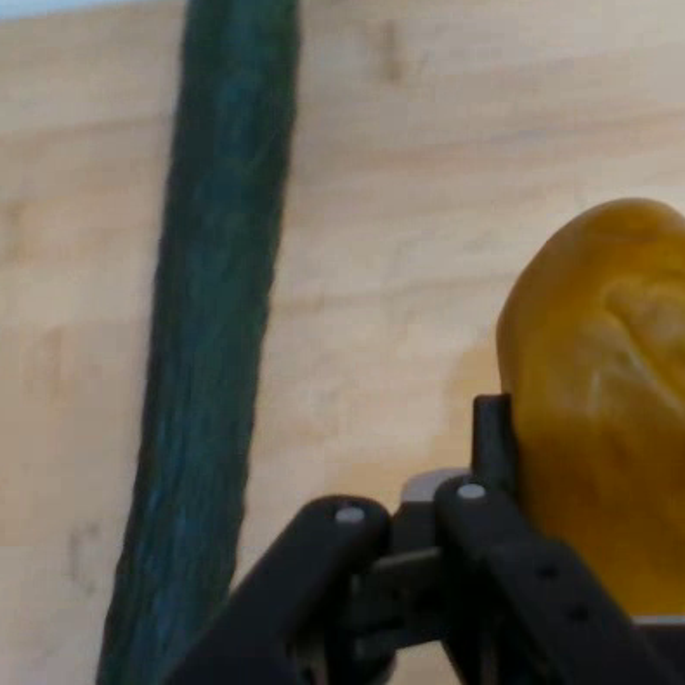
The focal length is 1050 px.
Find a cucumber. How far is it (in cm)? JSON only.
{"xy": [240, 39], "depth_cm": 34.2}
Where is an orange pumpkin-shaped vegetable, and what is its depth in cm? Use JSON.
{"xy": [633, 371], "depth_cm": 15.8}
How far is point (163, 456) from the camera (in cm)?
32.6
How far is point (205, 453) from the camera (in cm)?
32.8
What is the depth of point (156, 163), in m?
0.381
